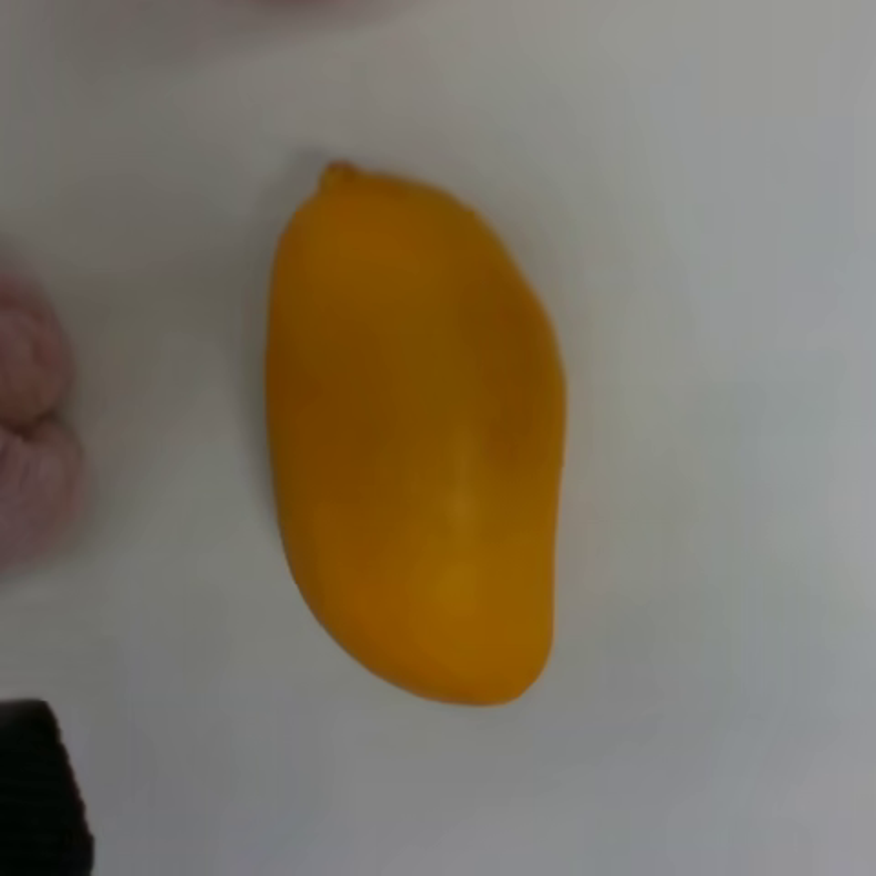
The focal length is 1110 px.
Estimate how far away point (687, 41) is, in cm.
27.2
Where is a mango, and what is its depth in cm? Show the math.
Location: (415, 429)
Endpoints: (405, 688), (423, 183)
Size in pixels = sqrt((423 - 405)**2 + (688 - 183)**2) = 505 px
Physical size ~ 11.6 cm
Distance from the camera = focal length * physical size / size in pixels = 1110 * 11.6 / 505 = 25.5 cm
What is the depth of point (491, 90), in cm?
27.7
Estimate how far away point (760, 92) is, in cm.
27.1
